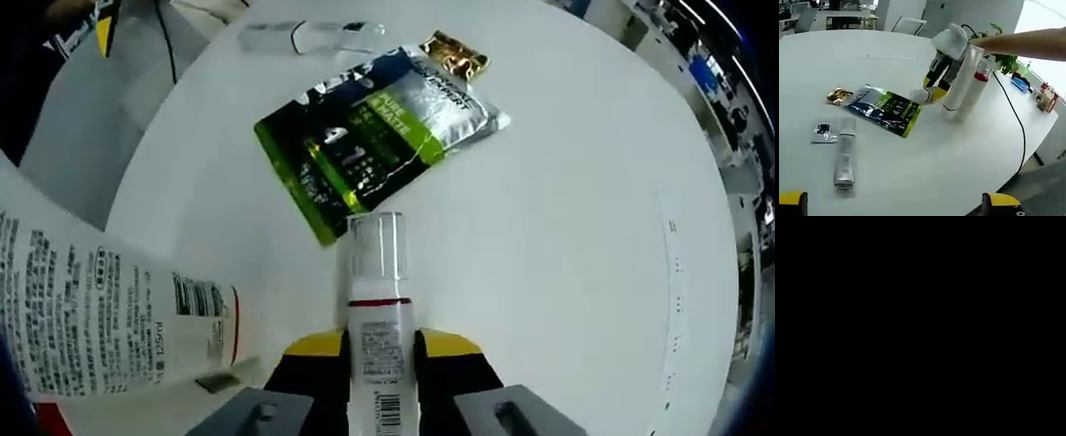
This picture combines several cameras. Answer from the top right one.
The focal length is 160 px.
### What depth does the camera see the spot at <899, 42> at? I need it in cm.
88.0 cm

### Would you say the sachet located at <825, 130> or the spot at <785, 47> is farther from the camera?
the spot at <785, 47>

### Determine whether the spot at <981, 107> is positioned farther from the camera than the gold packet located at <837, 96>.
yes

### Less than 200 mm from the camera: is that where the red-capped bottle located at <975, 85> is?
no

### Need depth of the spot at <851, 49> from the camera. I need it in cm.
60.1 cm

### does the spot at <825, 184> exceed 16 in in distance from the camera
no

